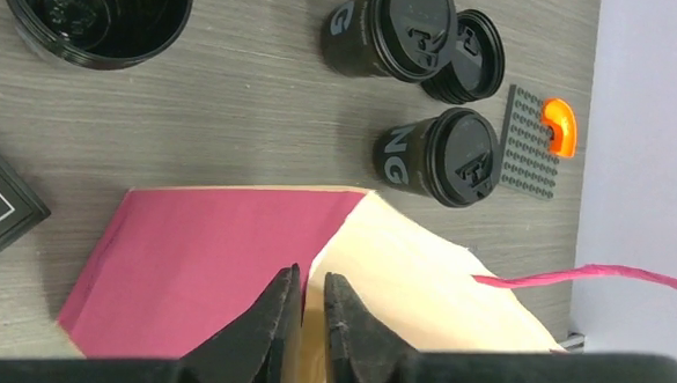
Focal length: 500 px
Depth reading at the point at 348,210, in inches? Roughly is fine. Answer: ~7 inches
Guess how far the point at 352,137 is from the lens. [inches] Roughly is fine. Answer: ~20 inches
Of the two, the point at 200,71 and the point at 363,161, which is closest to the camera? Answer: The point at 200,71
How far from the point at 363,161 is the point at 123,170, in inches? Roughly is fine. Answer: ~9 inches
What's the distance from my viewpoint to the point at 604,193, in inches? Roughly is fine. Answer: ~31 inches
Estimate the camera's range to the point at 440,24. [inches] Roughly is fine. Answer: ~16 inches
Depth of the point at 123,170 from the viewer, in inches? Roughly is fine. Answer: ~14 inches
